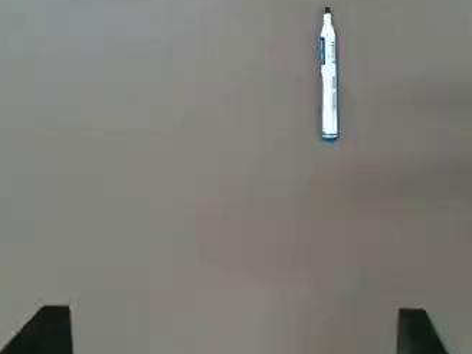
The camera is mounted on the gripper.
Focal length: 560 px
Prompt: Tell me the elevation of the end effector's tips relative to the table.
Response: I'd estimate 43.9 centimetres.

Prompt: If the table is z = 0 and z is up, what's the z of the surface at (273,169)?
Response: Its height is 0.0 centimetres.

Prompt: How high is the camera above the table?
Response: It's 58.5 centimetres up.

